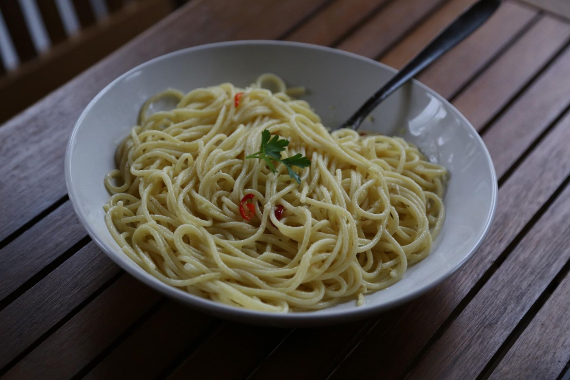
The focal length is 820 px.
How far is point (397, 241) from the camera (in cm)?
48.6
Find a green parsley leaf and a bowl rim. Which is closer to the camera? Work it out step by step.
Green parsley leaf: at (275, 155), depth: about 48.7 cm
Bowl rim: at (256, 313), depth: about 40.2 cm
Depths: 40.2 < 48.7
Answer: bowl rim
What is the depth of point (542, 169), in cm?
55.2
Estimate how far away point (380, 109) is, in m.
0.559
